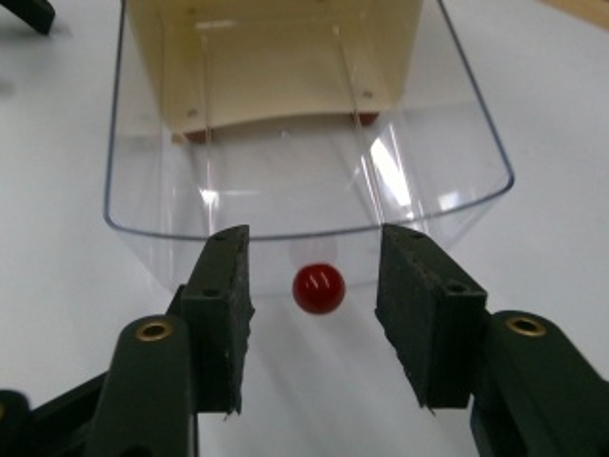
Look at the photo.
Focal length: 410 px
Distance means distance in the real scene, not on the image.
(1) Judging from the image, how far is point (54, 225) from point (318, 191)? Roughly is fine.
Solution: In the real scene, point (54, 225) and point (318, 191) are separated by 5 inches, point to point.
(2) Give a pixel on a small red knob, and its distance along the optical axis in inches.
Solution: (316, 286), 5 inches
